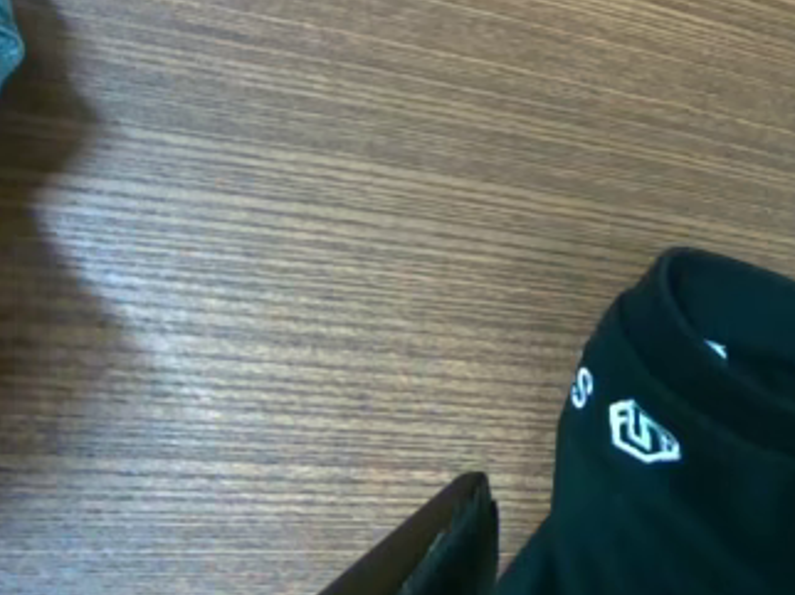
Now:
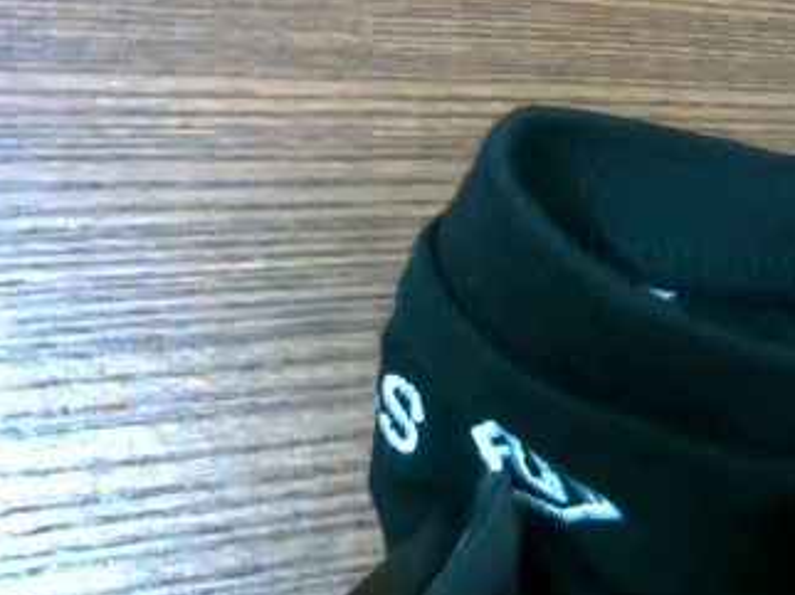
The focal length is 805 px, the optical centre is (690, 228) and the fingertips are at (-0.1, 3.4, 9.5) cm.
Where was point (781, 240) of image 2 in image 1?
[788, 331]
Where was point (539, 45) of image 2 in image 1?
[675, 192]
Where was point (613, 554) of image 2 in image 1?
[670, 480]
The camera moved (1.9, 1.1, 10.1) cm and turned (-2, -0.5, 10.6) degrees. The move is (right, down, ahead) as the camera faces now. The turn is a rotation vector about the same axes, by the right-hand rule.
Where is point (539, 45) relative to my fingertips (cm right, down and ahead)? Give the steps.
Match in image 1: (675, 192)
Lens distortion: small
Corrected for the turn = (675, 192) rotated by (2, 0.5, -10.6) degrees = (673, 167)
Shift in x = 673 - 539 = 134 px
Pixels from centre = 673 - 690 = -17 px
Depth = (focal length * move right - pixels from centre * move ahead) / shift = (805 * 1.9 - (-17) * 10.1) / 134 = (1529.5 - (-171.7)) / 134 = 1701.2 / 134 = 12.7 cm
Right of the camera = (x - centre x) * depth / focal length = (539 - 690) * 12.7 / 805 = -2.4 cm
Down from the camera = (y - centre y) * depth / focal length = (45 - 228) * 12.7 / 805 = -2.9 cm
From the fingertips = (right, down, depth) - fingertips = (-2.4, -2.9, 12.7) - (-0.1, 3.4, 9.5) = (-2.3, -6.3, 3.2) cm
Would closing now pinch that exact spot? no
